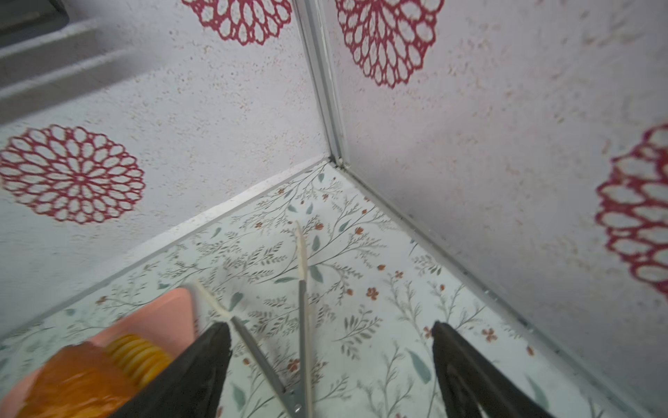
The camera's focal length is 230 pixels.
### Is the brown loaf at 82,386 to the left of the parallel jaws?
Yes.

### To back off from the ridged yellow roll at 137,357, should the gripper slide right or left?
right

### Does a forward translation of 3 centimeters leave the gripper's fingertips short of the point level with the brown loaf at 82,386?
Yes.

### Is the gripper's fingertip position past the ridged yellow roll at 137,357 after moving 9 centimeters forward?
No.

